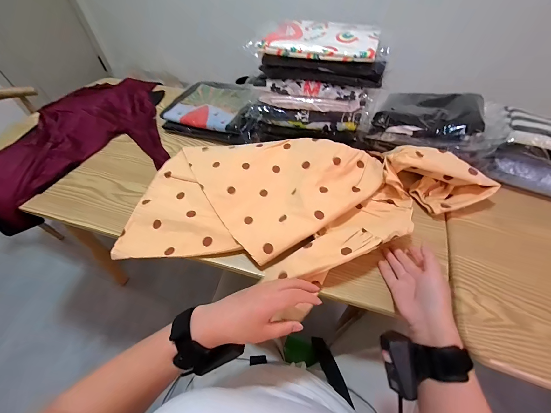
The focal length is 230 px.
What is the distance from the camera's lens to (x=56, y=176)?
553mm

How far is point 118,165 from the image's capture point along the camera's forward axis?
0.590 m

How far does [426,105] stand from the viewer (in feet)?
1.832

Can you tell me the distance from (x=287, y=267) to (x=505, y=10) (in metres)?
1.327

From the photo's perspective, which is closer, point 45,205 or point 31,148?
point 45,205

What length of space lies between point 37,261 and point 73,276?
0.188 m

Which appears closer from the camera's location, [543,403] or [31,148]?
[31,148]

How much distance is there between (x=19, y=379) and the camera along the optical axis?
920mm

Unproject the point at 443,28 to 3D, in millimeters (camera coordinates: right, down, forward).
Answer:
(765, -809, 1063)

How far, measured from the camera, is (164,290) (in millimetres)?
1102

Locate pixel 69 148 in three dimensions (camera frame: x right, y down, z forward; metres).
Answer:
(-0.531, -0.150, 0.602)

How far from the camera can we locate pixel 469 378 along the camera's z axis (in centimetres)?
26.9

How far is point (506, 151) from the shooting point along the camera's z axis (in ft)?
1.599

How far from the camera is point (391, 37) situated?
120.7 cm

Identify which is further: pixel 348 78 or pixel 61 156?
pixel 61 156

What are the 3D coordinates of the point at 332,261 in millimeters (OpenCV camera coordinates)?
(92, 90, 379)

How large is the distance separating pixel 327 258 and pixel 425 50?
1.299 m

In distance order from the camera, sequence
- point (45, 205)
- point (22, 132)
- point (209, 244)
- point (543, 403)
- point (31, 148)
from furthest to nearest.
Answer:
1. point (543, 403)
2. point (22, 132)
3. point (31, 148)
4. point (45, 205)
5. point (209, 244)

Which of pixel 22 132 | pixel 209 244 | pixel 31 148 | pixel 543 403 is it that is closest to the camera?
pixel 209 244

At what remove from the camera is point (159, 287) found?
113.9 centimetres

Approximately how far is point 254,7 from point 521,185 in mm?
1254

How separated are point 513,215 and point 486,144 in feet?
1.221

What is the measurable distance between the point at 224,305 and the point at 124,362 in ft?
0.441
